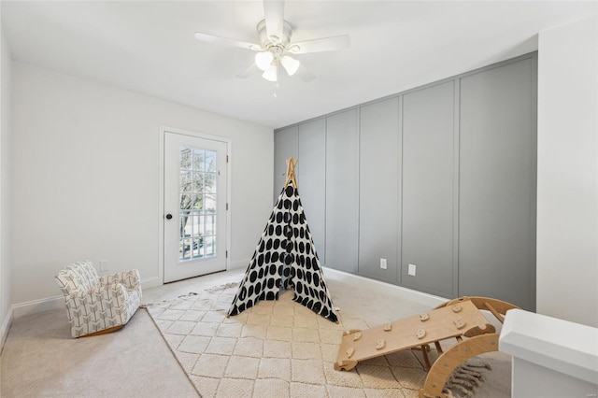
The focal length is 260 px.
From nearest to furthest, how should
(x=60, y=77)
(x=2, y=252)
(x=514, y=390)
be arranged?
(x=514, y=390)
(x=2, y=252)
(x=60, y=77)

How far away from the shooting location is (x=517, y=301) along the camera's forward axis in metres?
2.29

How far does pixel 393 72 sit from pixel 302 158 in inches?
75.9

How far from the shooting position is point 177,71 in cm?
260

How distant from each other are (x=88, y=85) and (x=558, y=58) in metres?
4.28

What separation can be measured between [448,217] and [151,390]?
9.40ft

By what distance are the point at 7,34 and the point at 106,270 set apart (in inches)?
90.4

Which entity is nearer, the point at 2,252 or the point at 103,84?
the point at 2,252

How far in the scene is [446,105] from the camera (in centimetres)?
271

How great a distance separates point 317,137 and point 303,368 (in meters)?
3.06

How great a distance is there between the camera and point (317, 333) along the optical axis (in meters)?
2.20

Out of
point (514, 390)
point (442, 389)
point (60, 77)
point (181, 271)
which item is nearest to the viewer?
point (514, 390)

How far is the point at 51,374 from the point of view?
5.51 ft

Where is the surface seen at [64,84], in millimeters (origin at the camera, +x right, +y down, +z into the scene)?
(-2427, -1187, 2684)

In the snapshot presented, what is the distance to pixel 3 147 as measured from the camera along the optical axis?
205 centimetres

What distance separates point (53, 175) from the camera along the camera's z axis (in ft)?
8.62

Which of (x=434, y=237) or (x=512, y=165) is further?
(x=434, y=237)

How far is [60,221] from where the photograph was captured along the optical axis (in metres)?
2.66

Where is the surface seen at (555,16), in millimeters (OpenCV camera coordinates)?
(1760, -1253, 1775)

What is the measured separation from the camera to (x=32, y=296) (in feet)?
8.30

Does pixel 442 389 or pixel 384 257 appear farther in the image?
pixel 384 257

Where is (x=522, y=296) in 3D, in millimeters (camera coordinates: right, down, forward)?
(1953, 852, 2258)

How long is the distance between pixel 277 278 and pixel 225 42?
2241 mm
